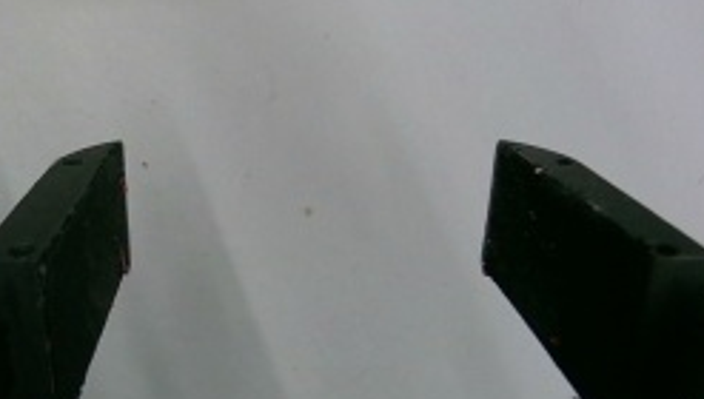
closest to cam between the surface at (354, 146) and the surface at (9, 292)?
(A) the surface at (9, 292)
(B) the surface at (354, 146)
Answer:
(A)
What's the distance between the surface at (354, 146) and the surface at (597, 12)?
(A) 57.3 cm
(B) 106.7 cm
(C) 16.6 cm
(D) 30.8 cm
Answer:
(C)
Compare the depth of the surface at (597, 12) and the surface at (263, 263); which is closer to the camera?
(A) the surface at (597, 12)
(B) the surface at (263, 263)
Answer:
(B)
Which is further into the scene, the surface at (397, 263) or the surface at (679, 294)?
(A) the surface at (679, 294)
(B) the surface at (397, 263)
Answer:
(B)
